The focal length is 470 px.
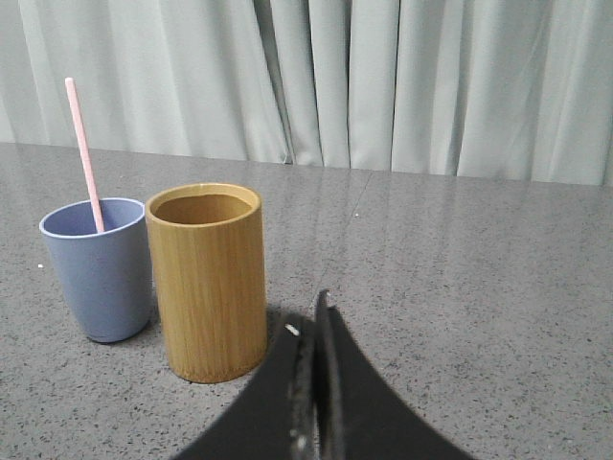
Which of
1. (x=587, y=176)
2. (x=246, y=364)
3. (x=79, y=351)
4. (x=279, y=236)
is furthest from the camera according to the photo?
(x=587, y=176)

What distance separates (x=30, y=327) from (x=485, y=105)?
667 millimetres

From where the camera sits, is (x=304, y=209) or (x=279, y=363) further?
(x=304, y=209)

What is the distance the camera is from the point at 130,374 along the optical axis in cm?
36.5

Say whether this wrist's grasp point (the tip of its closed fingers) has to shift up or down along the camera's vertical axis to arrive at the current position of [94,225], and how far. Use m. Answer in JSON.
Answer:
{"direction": "up", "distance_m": 0.026}

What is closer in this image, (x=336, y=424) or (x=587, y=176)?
(x=336, y=424)

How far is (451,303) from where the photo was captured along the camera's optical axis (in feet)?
1.46

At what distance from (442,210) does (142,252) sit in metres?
0.42

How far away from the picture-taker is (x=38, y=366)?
37.3cm

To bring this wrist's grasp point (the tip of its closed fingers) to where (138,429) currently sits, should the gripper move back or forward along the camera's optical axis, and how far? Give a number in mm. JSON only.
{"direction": "forward", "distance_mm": 199}

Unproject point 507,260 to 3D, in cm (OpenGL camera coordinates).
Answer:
(22.4, -4.5, -52.1)

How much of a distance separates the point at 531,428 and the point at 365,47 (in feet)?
1.97

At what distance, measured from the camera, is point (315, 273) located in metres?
0.50

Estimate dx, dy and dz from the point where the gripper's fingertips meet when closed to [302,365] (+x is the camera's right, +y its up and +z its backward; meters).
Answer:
(-0.003, 0.005, 0.029)

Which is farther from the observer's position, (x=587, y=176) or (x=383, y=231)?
(x=587, y=176)

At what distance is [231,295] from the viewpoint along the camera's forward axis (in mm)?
331

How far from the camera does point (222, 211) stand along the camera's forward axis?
14.98 inches

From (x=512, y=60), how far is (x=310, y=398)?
29.06 inches

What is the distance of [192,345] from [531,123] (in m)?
0.63

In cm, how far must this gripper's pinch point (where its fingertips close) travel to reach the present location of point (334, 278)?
37.5

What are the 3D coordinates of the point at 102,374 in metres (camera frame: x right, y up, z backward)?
(-0.154, -0.119, -0.365)

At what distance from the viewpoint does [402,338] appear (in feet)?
1.30

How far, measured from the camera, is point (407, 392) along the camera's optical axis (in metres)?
0.34

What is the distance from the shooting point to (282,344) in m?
0.10

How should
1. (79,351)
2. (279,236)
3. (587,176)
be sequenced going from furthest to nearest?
(587,176) → (279,236) → (79,351)

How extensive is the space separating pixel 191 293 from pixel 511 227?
17.35 inches

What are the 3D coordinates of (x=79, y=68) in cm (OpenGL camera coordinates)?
(-42.2, 28.2, -89.4)
